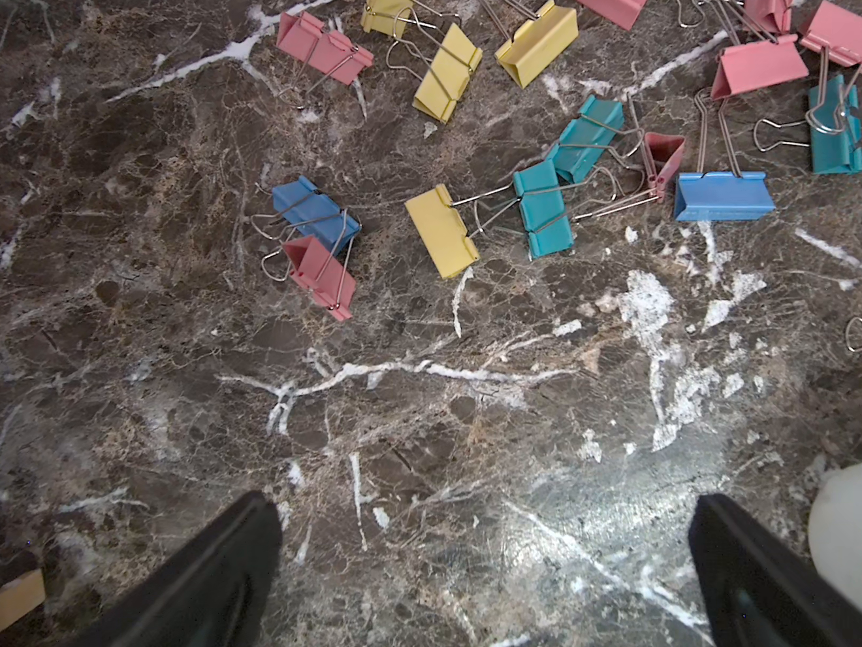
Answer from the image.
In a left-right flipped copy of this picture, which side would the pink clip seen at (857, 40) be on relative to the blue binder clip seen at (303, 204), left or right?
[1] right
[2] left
2
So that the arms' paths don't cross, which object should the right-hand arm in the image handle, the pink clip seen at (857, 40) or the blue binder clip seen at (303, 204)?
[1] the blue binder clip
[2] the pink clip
2
